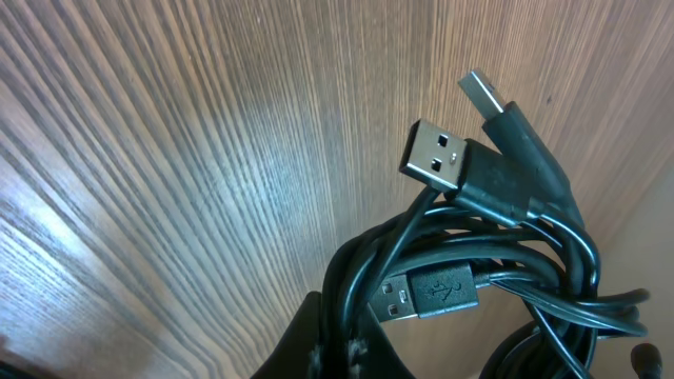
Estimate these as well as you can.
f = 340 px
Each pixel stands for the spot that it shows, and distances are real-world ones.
distance the spot at pixel (478, 213) to the spot at pixel (551, 231) = 2.6 centimeters.
distance camera to the spot at pixel (54, 104) = 16.0 centimeters.
the spot at pixel (125, 52) distance from viewpoint = 15.8 centimeters.
more distant of the spot at pixel (478, 213) / the spot at pixel (83, 151) = The spot at pixel (83, 151).
farther one between the spot at pixel (622, 193) and the spot at pixel (551, 231) = The spot at pixel (622, 193).
lens-to-spot at pixel (325, 117) distance = 21.9 centimeters.
